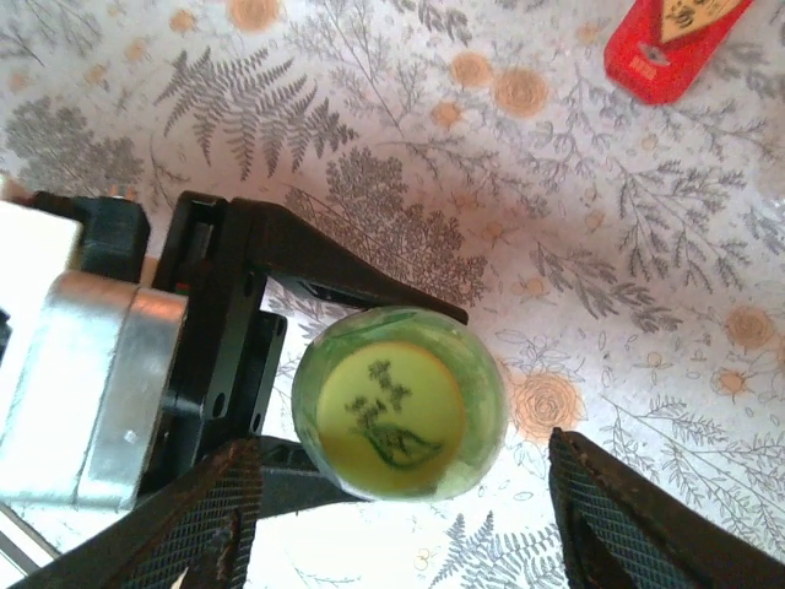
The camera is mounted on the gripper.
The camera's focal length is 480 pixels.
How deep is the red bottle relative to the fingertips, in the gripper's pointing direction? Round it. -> That'd be 25 cm.
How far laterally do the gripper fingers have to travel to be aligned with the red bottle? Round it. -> Something like 16 cm to the right.
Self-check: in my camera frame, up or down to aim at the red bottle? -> In the picture, up.
